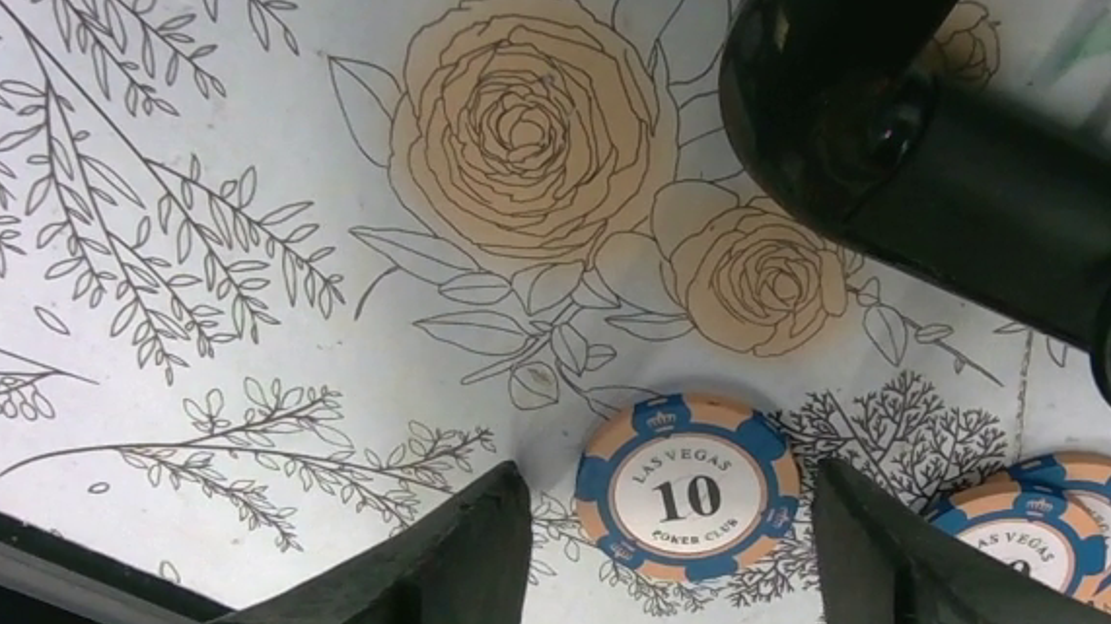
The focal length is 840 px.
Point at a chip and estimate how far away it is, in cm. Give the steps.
Position in the image: (687, 477)
Endpoints: (576, 486), (800, 486)
Size in the image = 800 - 576 = 224 px
True size ≈ 4.0 cm
Depth = focal length · true size / size in the image = 840 · 4.0 / 224 = 15.0 cm
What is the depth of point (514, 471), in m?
0.138
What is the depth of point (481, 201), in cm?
12.5
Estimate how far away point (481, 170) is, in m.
0.123
